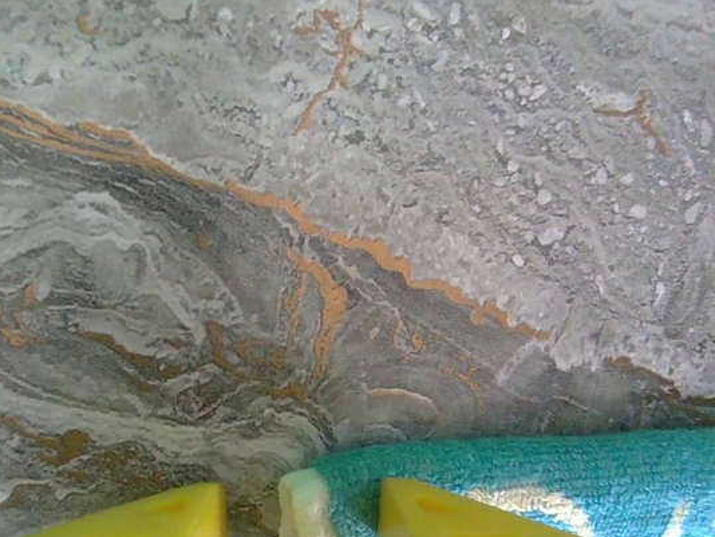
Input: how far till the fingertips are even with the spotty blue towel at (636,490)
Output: ~1.1 cm
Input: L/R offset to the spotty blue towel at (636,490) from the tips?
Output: Right by 6.8 cm
